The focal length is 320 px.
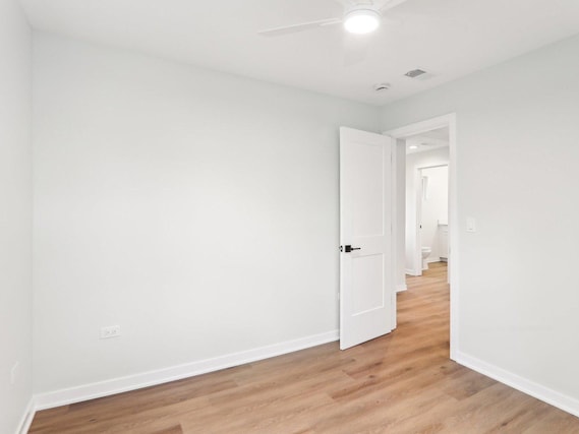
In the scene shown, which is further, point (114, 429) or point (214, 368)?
point (214, 368)

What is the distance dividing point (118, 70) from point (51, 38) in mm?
436

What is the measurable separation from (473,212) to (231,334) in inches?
96.8

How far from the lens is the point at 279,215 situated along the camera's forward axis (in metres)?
3.21

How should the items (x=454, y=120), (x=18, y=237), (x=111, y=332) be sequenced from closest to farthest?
(x=18, y=237) < (x=111, y=332) < (x=454, y=120)

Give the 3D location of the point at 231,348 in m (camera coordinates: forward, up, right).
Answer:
(2.97, -1.20, -0.53)

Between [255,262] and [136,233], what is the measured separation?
3.47 ft

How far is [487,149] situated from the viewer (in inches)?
108

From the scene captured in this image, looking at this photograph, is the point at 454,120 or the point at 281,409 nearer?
the point at 281,409

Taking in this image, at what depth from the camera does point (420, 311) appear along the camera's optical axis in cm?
440

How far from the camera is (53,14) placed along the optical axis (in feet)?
6.97

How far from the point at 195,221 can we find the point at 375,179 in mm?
1980

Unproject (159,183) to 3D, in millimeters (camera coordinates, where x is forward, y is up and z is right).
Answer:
(2672, 273, -1057)

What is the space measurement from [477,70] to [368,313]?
2.58 meters

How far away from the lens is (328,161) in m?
3.49

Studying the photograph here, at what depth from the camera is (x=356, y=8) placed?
170 cm

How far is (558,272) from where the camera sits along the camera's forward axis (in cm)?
229

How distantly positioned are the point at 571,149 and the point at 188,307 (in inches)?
124

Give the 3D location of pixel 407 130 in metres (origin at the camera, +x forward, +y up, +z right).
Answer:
(3.53, 0.96, 1.31)

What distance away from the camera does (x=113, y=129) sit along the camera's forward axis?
2.53m

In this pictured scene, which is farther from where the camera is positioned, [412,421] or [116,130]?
[116,130]

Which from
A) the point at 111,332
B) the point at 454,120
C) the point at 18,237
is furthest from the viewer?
the point at 454,120

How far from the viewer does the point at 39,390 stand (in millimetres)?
2332
